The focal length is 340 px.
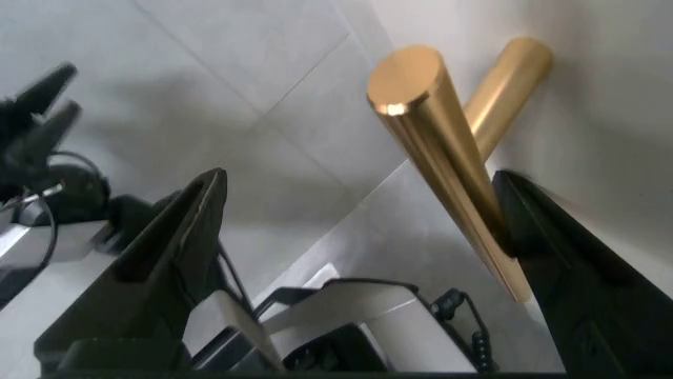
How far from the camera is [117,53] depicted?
44.6 centimetres

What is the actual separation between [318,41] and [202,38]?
0.176 metres

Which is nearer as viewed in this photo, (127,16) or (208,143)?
(127,16)

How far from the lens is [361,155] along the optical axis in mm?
760

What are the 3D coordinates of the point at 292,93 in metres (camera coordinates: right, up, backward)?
(-0.074, 0.166, -0.595)

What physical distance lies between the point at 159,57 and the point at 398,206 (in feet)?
1.934

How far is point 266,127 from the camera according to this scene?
0.621 m

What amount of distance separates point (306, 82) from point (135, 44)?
0.257 meters

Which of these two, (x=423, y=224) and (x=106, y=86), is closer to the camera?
(x=106, y=86)

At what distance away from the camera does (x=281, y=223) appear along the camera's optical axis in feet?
2.647

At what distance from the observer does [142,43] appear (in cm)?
45.0

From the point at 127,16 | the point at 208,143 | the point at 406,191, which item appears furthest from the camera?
the point at 406,191

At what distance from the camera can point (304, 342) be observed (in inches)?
27.41

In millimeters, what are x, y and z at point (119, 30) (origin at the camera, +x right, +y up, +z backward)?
(-272, 201, -429)

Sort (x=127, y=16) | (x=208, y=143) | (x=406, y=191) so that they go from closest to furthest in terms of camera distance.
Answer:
1. (x=127, y=16)
2. (x=208, y=143)
3. (x=406, y=191)

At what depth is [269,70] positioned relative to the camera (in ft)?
1.804

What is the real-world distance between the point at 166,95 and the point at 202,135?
0.295 feet

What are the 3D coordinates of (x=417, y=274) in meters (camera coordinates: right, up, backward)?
(0.179, -0.185, -0.754)

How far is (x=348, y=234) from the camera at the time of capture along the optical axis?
2.955 feet

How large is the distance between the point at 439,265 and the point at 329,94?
421 mm

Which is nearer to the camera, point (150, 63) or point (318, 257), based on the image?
point (150, 63)

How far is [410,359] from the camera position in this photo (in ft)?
2.144

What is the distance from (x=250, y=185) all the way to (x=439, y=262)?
0.427 metres
